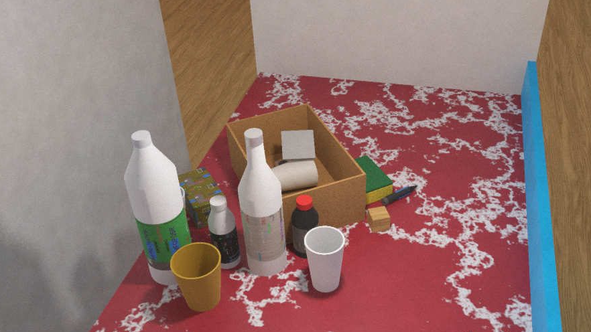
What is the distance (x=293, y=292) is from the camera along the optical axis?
108.6 centimetres

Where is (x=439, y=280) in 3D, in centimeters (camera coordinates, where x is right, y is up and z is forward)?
(26.6, -21.2, 109.2)

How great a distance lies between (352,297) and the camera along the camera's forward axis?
42.16 inches

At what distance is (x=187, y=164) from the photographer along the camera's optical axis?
2.082 meters

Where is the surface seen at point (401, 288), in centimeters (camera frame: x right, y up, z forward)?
(19.3, -22.3, 108.3)

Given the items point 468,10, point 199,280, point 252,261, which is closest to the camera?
point 199,280

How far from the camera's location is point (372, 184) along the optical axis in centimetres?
126.4

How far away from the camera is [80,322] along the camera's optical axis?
1556 mm

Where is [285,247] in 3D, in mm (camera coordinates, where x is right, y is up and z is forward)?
(-20, -153, 1117)

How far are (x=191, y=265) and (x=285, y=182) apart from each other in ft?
0.967

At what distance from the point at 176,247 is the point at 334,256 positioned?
285mm

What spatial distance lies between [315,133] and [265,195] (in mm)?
398

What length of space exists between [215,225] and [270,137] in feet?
1.227

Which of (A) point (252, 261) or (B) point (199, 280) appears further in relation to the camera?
(A) point (252, 261)

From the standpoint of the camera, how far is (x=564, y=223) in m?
2.281

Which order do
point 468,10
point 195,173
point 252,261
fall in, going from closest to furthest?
1. point 252,261
2. point 195,173
3. point 468,10

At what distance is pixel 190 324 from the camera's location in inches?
40.97

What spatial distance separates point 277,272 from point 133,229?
0.783 meters

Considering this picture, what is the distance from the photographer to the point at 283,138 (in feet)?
4.242

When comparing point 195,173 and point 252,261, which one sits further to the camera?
point 195,173

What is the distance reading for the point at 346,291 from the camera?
108.3cm

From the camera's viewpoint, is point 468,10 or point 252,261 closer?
point 252,261

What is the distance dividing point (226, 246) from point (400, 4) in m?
0.821
